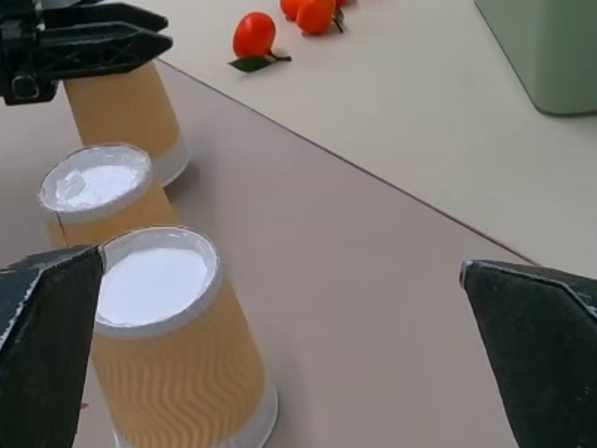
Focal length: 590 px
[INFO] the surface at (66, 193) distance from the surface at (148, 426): 10.4 cm
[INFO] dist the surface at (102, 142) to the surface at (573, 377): 32.9 cm
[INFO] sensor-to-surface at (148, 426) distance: 20.6 cm
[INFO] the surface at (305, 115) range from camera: 44.7 cm
